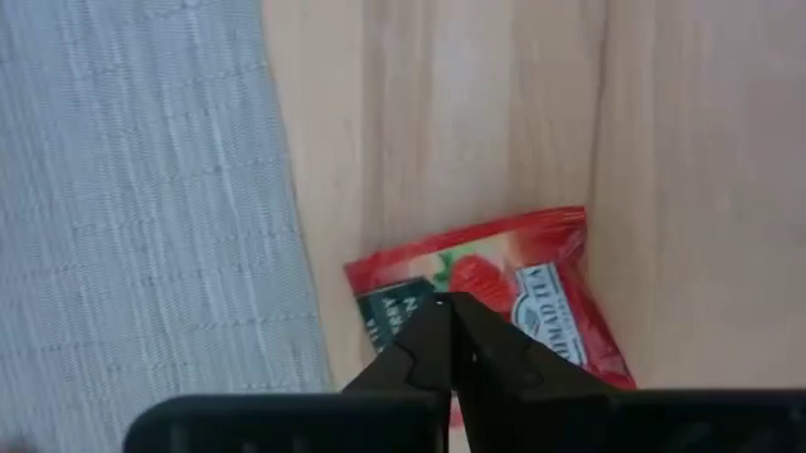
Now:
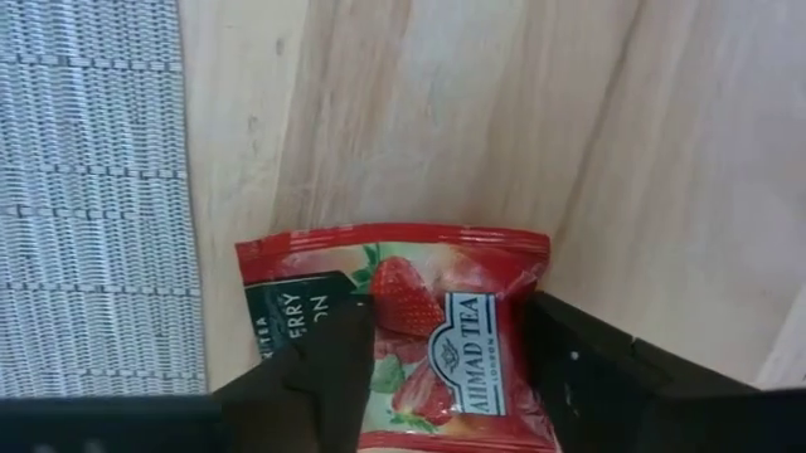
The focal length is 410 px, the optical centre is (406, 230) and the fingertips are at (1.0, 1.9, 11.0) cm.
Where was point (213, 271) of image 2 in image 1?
[326, 293]
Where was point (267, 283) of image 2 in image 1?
[371, 292]
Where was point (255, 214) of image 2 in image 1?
[350, 245]
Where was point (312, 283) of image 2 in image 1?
[403, 288]
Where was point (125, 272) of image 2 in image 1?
[266, 306]
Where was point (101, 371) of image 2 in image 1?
[257, 385]
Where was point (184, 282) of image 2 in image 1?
[307, 303]
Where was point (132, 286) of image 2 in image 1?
[272, 315]
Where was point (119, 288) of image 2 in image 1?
[263, 319]
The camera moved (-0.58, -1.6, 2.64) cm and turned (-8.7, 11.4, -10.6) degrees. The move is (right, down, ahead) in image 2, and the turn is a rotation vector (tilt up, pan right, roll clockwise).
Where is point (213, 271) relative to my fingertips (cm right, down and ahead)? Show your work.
In image 1: (326, 293)
Lens distortion: small
Without the rotation = (326, 293) rotated by (8.7, -11.4, 10.6) degrees = (233, 208)
Parallax in y = 208 - 271 = -63 px
Pixels from centre = 208 - 230 = -22 px
Depth = (focal length * move down - pixels from centre * move ahead) / parallax = (410 * (-1.6) - (-22) * 2.64) / (-63) = (-656 - (-58.08)) / (-63) = -597.92 / (-63) = 9.5 cm
Right of the camera = (x - centre x) * depth / focal length = (213 - 406) * 9.5 / 410 = -4.5 cm
Down from the camera = (y - centre y) * depth / focal length = (271 - 230) * 9.5 / 410 = 0.9 cm
From the fingertips = (right, down, depth) - fingertips = (-4.5, 0.9, 9.5) - (1.0, 1.9, 11.0) = (-5.5, -1.0, -1.5) cm
Between the fingers? no
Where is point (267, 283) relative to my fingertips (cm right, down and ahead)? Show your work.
In image 1: (371, 292)
Lens distortion: small
Without the rotation = (371, 292) rotated by (8.7, -11.4, 10.6) degrees = (282, 215)
Parallax in y = 215 - 283 = -68 px
Pixels from centre = 215 - 230 = -15 px
Depth = (focal length * move down - pixels from centre * move ahead) / parallax = (410 * (-1.6) - (-15) * 2.64) / (-68) = (-656 - (-39.6)) / (-68) = -616.4 / (-68) = 9.1 cm
Right of the camera = (x - centre x) * depth / focal length = (267 - 406) * 9.1 / 410 = -3.1 cm
Down from the camera = (y - centre y) * depth / focal length = (283 - 230) * 9.1 / 410 = 1.2 cm
From the fingertips = (right, down, depth) - fingertips = (-3.1, 1.2, 9.1) - (1.0, 1.9, 11.0) = (-4.1, -0.7, -1.9) cm
Between the fingers? maybe
